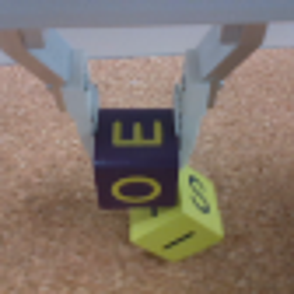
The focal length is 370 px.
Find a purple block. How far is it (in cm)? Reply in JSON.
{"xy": [134, 152], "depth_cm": 16.4}
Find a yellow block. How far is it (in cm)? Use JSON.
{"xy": [180, 232], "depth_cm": 18.2}
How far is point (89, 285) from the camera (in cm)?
18.7
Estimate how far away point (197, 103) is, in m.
0.15
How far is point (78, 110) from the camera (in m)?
0.15
